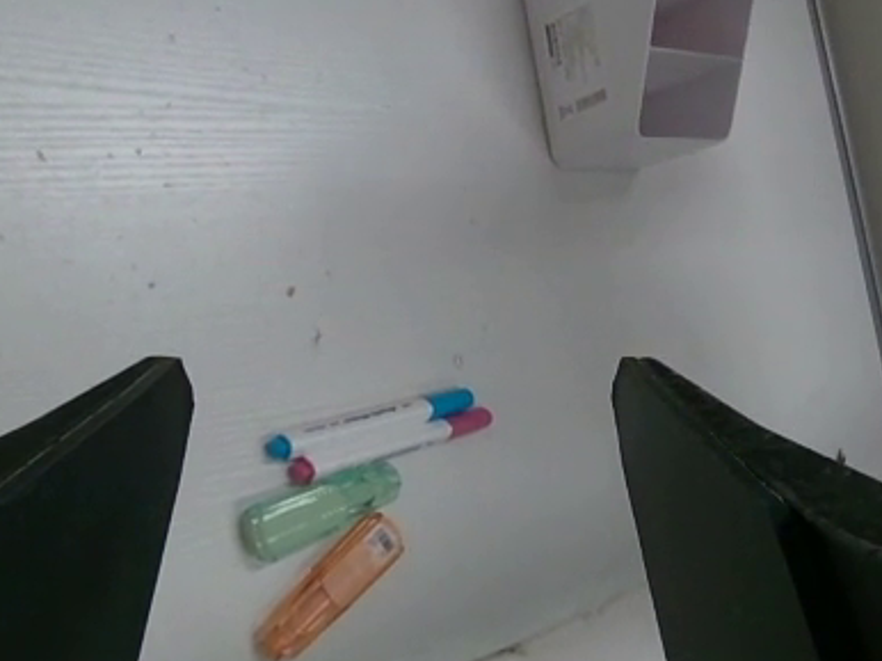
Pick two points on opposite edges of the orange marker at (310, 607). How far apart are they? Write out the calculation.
Real size ≈ 8.6 cm
Endpoints: (262, 656), (395, 523)
Size in pixels = √((395 − 262)² + (656 − 523)²) = 188 px
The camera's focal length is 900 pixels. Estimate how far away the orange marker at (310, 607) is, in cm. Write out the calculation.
Depth = focal length × real size / size in pixels = 900 × 8.6 / 188 = 41.2 cm
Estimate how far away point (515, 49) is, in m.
0.570
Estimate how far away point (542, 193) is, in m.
0.562
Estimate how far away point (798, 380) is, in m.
0.695
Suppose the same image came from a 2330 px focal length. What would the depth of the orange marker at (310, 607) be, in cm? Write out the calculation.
Depth = focal length × real size / size in pixels = 2330 × 8.6 / 188 = 106.6 cm
